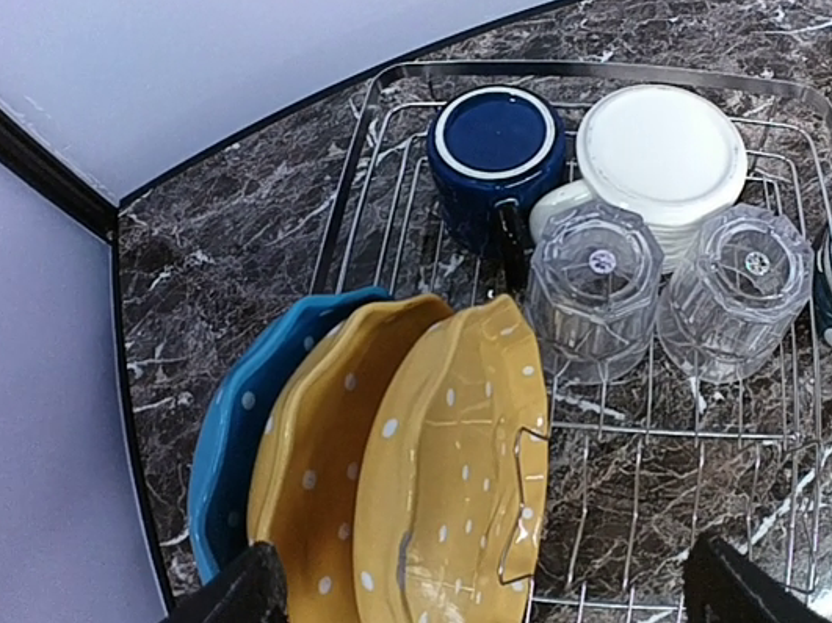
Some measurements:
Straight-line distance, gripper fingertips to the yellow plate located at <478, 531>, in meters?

0.169 m.

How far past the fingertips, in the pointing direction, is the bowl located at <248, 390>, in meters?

0.085 m.

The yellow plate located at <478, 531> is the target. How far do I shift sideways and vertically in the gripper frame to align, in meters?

0.001 m to the left and 0.124 m down.

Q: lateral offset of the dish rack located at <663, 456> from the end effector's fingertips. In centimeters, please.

11.9 cm to the right.

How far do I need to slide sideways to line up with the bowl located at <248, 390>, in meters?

0.084 m to the left.

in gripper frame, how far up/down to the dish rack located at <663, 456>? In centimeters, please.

14.5 cm down.

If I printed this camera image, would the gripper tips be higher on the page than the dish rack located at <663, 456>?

No.

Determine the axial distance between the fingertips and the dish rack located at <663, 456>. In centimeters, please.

18.9 cm.

